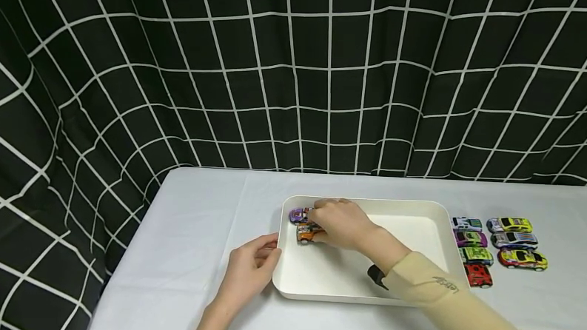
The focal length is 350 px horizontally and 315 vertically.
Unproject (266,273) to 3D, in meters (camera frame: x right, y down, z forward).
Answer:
(-0.035, 0.161, 0.476)

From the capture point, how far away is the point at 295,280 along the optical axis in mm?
518

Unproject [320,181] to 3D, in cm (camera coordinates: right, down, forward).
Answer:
(5.2, 3.5, 67.5)

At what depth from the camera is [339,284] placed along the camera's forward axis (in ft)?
1.683

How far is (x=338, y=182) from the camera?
0.673m

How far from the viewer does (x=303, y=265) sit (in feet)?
1.783

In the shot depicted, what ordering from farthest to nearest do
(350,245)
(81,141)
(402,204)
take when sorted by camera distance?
(402,204), (81,141), (350,245)

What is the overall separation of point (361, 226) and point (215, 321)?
0.216 m

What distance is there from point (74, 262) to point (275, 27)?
0.424m

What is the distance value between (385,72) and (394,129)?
125mm

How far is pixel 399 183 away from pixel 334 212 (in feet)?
0.755

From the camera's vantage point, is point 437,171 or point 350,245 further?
point 437,171

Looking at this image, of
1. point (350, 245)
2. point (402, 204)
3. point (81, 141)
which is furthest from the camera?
point (402, 204)

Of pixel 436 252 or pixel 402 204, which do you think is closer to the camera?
pixel 436 252

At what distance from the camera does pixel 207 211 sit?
63.7cm

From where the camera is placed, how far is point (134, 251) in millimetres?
580

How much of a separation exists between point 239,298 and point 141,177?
0.356 meters

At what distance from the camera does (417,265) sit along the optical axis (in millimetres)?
402

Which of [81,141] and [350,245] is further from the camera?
[81,141]

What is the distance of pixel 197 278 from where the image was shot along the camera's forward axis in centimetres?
53.8

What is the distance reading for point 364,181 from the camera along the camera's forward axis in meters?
0.669

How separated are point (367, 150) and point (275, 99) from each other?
0.200 metres

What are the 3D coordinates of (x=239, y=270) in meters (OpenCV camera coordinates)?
(-0.069, 0.150, 0.458)
